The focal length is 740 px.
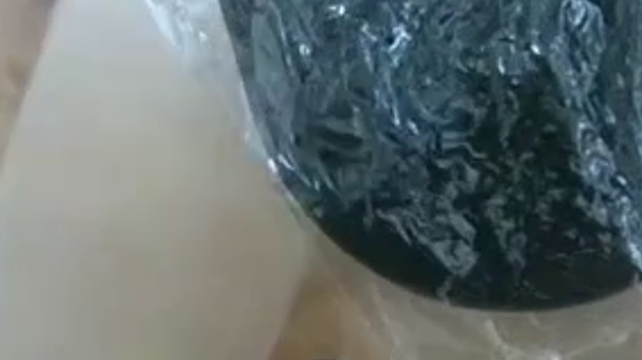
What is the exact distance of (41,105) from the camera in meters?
0.12

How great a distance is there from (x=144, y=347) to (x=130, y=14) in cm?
4.8

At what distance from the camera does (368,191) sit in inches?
3.67

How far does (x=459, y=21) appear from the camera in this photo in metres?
0.09

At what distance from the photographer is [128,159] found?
0.375ft

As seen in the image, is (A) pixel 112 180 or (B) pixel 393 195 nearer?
(B) pixel 393 195

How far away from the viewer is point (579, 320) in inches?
3.68

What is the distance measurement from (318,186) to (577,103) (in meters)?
0.03

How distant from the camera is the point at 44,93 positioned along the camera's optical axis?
0.12 m

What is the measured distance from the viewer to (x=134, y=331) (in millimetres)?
117

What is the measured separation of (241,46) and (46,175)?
3.9cm

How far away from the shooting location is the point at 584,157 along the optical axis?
0.09 m

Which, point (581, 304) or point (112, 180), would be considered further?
point (112, 180)

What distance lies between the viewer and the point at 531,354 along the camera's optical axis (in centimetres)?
9.7

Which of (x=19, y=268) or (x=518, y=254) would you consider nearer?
(x=518, y=254)

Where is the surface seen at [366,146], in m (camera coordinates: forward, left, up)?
(0.093, -0.006, 0.004)

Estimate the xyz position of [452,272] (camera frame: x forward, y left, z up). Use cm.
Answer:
(9.2, -1.7, -1.2)

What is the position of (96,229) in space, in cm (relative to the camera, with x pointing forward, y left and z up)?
(11.6, 3.2, -0.8)
